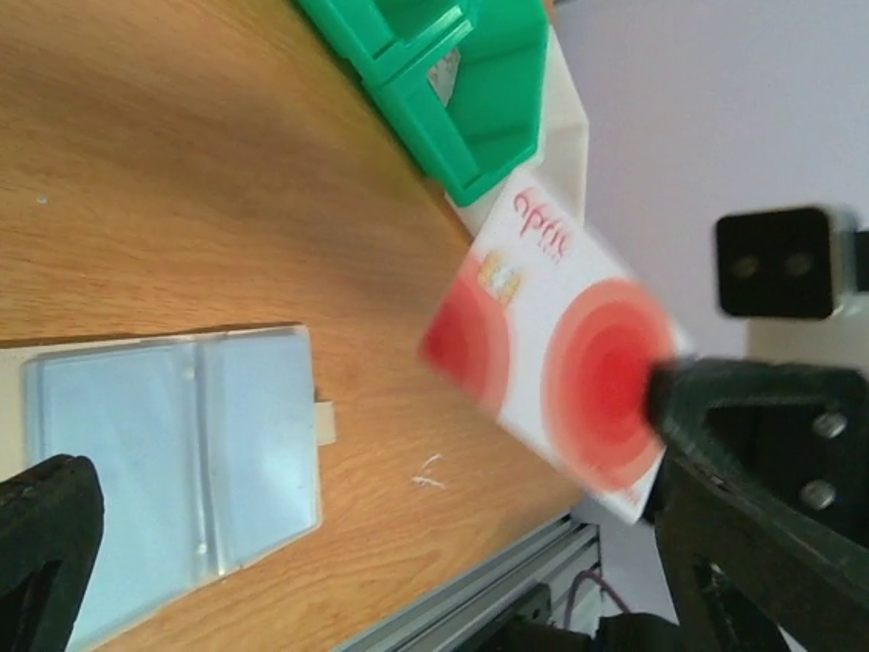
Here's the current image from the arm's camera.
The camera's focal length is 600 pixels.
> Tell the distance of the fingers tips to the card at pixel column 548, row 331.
6 cm.
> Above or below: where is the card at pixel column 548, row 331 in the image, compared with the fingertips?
Above.
